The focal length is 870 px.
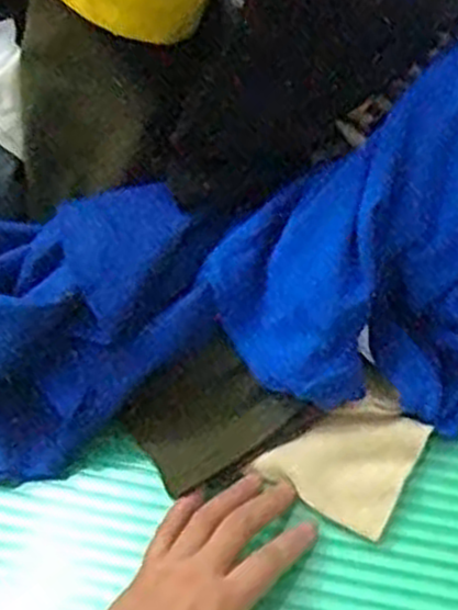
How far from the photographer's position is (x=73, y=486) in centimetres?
58.6

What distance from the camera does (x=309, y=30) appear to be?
51.8 cm

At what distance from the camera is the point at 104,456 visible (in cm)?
57.9

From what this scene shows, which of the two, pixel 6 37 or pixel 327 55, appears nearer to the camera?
pixel 327 55

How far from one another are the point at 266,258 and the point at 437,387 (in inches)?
5.46

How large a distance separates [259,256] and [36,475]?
199 millimetres

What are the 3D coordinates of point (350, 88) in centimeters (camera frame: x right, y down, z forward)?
(7.5, -13.5, 52.5)

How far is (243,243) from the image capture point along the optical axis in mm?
551

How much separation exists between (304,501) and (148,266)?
17.5 cm

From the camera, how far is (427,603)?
50.9cm

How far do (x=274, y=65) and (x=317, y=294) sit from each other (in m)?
0.145

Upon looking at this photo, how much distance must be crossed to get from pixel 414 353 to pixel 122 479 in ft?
0.679

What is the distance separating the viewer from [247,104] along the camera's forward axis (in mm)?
533

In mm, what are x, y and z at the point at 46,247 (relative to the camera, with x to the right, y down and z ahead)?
(-114, -37, 564)

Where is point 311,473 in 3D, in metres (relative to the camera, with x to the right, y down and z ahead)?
(0.052, 0.105, 0.553)

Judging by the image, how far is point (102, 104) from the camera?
1.808 feet

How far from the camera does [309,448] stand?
1.831ft

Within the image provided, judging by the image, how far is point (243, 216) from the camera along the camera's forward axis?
55.1 centimetres

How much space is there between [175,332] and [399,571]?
196 mm
